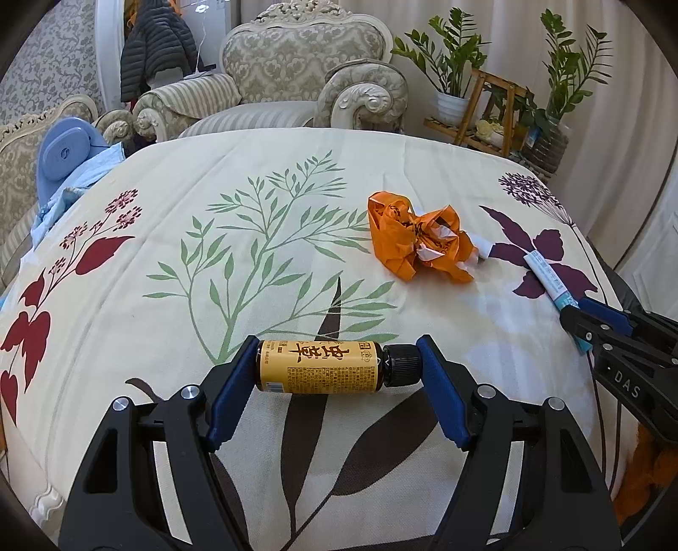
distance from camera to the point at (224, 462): 9.1 centimeters
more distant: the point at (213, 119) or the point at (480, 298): The point at (213, 119)
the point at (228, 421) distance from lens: 7.1 centimeters
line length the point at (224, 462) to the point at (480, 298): 18.1 centimeters
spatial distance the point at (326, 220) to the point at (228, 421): 16.8 centimeters
